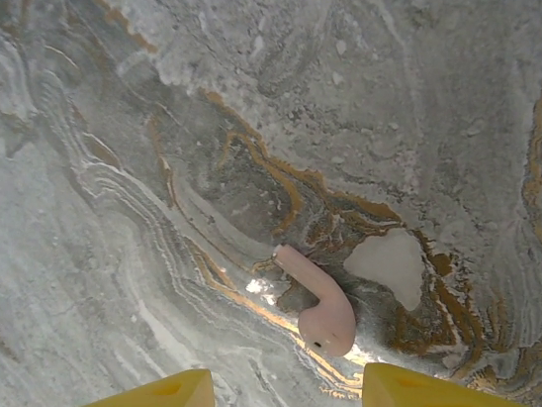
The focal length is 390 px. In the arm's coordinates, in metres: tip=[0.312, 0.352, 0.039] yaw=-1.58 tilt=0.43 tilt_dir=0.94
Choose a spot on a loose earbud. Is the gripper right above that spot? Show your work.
Loose earbud: at (320, 308)
Going straight down, the gripper lands at: (312, 344)
Offset right in the image ≈ 0.005 m
Offset up in the image ≈ 0.015 m
Image right, in the arm's axes = (cos(yaw), sin(yaw)) = (cos(-1.58), sin(-1.58)) = (-0.009, -1.000)
Image up, in the arm's axes = (-sin(yaw), cos(yaw)) = (1.000, -0.009)
Move = offset right × image right + offset up × image up = 0.005 × (-0.009, -1.000) + 0.015 × (1.000, -0.009) = (0.015, -0.005) m
New position = tip + move = (0.312, 0.352) + (0.015, -0.005) = (0.327, 0.347) m
Length of the move = √(0.015² + (-0.005)²) = 0.016 m
Lined up (within 0.02 m)? 0.016 < 0.02, so yes
